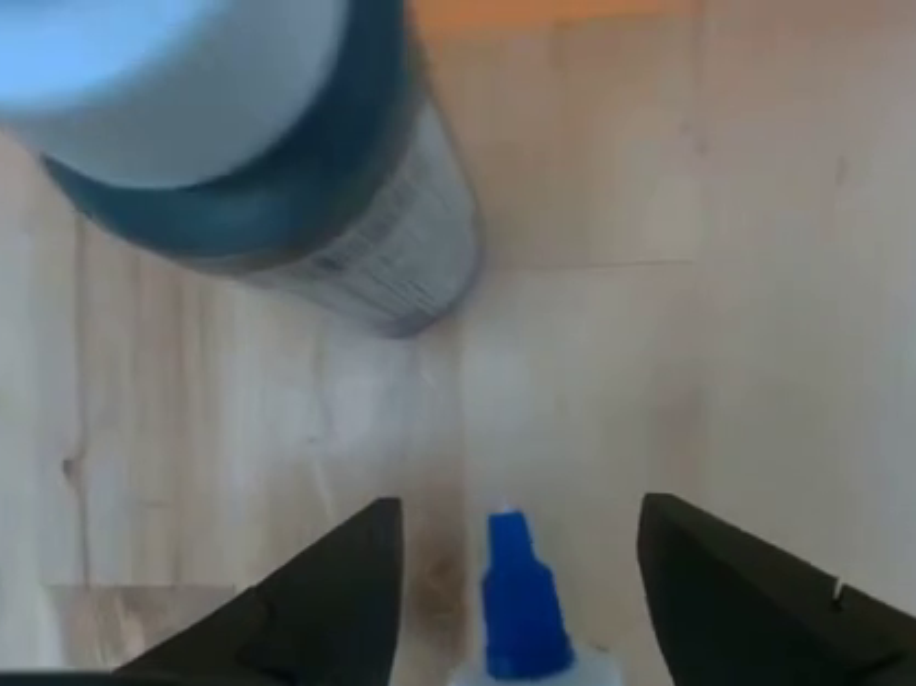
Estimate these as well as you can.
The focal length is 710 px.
width of the blue cap (mm): 11
